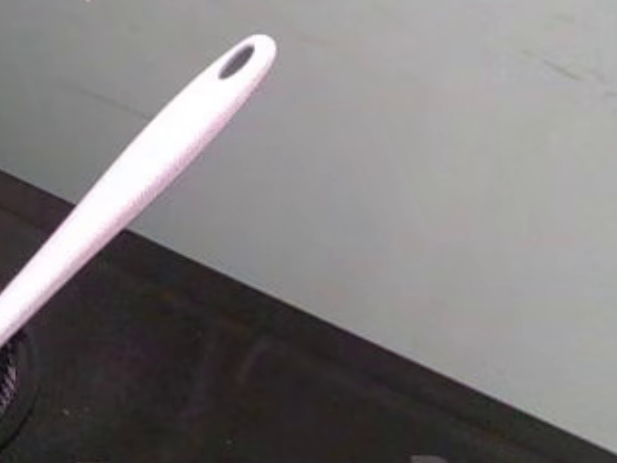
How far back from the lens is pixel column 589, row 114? 67.9 centimeters
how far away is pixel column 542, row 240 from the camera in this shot 73.1 centimeters
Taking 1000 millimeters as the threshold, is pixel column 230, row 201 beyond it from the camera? nope
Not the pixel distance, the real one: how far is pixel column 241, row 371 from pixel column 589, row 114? 43.9 centimeters
